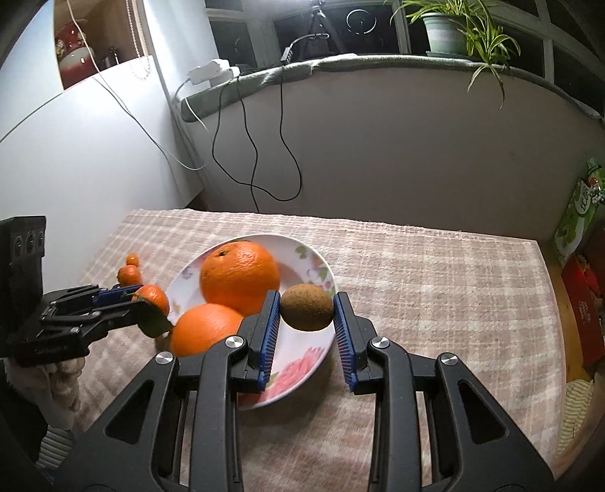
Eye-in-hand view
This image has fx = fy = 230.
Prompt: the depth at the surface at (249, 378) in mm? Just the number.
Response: 64

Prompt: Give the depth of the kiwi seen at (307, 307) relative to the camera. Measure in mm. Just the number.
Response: 110

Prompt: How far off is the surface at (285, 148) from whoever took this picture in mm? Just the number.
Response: 547

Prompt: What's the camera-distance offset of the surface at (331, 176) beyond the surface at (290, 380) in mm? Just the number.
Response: 431

